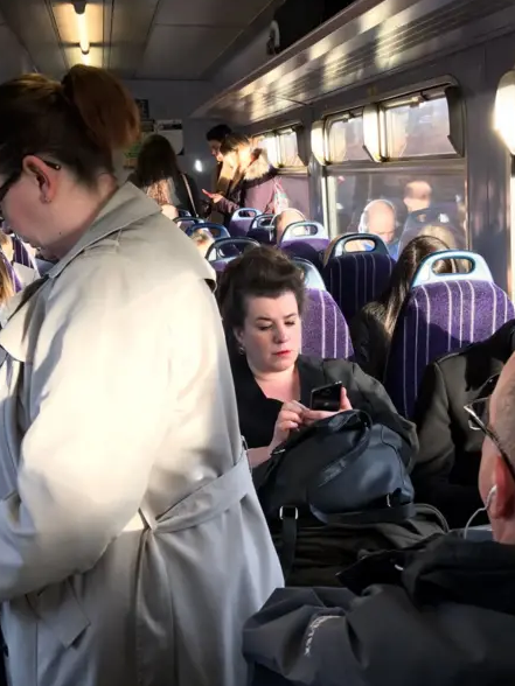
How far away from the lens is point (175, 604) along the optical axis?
1577 millimetres

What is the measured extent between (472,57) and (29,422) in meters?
4.04

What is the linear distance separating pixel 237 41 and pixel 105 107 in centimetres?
949

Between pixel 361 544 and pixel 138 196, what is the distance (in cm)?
103

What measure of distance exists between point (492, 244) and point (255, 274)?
2406 millimetres

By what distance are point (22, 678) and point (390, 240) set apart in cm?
611

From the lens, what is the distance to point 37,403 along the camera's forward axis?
54.6 inches

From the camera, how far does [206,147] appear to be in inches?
654

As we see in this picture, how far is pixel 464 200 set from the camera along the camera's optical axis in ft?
17.7

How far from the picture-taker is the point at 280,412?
2.40 m

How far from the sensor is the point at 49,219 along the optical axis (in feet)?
5.12

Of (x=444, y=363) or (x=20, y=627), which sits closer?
(x=20, y=627)

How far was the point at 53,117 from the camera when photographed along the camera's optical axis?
5.04ft

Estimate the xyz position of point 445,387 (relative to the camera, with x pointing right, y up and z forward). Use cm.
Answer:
(61, -15, 298)

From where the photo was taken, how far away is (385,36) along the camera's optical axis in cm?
517

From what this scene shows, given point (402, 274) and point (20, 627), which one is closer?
point (20, 627)

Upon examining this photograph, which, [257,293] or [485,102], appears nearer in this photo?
[257,293]

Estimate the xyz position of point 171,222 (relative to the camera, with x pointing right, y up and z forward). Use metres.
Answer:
(-0.15, 0.21, 1.62)

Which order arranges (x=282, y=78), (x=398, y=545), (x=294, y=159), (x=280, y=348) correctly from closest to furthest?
(x=398, y=545), (x=280, y=348), (x=282, y=78), (x=294, y=159)

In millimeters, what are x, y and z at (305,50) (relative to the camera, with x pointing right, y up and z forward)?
(305, 1863, 5859)

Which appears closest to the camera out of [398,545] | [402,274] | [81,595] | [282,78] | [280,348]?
[81,595]

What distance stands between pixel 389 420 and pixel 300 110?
7.37 metres

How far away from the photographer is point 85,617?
1.52 m
